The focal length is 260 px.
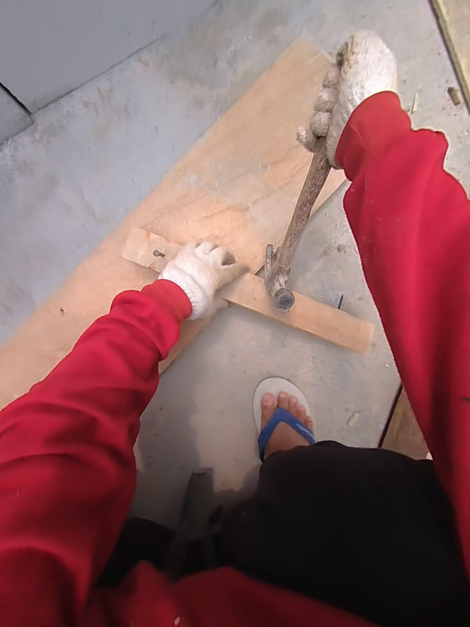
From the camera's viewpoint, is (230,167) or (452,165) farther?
(452,165)

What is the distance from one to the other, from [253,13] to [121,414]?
70.2 cm

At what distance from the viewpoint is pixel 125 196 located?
0.475 metres

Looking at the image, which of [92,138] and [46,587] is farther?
[92,138]

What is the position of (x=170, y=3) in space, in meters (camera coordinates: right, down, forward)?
(-0.111, -0.531, 0.437)

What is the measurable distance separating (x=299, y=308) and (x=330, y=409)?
0.220m

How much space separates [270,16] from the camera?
0.472m

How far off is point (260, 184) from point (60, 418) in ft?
1.472

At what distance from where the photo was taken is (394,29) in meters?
0.484

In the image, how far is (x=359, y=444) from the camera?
0.478 meters

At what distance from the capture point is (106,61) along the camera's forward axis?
17.88 inches

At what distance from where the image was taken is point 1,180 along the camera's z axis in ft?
1.520

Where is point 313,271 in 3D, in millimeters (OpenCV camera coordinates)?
(150, -80, 488)

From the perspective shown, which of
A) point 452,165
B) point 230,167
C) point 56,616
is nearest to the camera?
point 56,616

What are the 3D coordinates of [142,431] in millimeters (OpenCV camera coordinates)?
(-177, 224, 485)

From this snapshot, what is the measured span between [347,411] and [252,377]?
0.633 ft

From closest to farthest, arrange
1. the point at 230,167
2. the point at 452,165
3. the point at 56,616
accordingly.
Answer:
the point at 56,616
the point at 230,167
the point at 452,165

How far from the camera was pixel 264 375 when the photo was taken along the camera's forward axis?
494 millimetres

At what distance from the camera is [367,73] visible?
224mm

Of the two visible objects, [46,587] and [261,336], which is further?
[261,336]

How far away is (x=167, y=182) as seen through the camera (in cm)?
45.0

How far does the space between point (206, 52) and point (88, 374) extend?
59.2 cm

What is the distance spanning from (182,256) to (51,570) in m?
0.331
